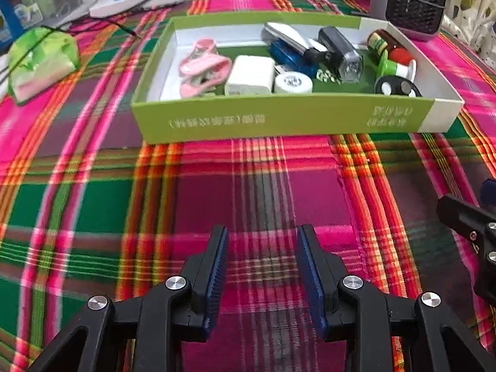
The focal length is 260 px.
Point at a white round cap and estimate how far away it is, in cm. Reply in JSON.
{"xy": [294, 83], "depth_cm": 17.7}
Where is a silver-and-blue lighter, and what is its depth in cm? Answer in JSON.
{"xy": [289, 43], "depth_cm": 21.2}
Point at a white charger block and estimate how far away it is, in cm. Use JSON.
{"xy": [251, 75], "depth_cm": 18.1}
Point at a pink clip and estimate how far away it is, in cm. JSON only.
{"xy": [204, 72], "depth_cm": 18.8}
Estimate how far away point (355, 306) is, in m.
0.068
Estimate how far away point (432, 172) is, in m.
0.158
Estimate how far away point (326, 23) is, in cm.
24.5
